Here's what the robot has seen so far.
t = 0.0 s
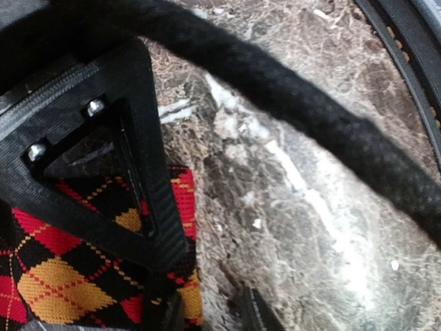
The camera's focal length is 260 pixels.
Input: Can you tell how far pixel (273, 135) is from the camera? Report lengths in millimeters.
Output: 112 millimetres.
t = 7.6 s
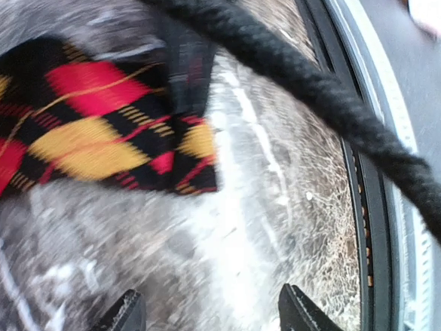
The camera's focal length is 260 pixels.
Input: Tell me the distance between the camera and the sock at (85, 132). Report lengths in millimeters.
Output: 114 millimetres.
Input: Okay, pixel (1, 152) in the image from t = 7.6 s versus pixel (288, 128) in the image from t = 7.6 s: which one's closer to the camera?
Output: Pixel (1, 152) in the image from t = 7.6 s.
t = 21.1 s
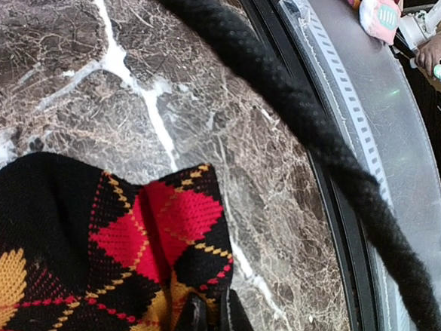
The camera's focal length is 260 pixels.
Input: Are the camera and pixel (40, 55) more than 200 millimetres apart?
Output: No.
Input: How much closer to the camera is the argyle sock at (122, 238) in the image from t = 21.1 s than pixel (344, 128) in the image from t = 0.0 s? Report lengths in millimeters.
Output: 30 millimetres.
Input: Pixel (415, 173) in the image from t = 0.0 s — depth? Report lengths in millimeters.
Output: 102 millimetres.
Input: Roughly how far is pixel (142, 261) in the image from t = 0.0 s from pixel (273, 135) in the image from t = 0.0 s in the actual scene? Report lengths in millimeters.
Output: 74 millimetres.
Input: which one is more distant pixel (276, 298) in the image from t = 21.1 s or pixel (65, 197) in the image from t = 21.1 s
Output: Pixel (276, 298) in the image from t = 21.1 s.
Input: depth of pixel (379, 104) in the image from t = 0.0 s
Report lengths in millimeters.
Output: 108 millimetres.
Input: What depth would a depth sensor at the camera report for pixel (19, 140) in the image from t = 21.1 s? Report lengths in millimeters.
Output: 79 millimetres.
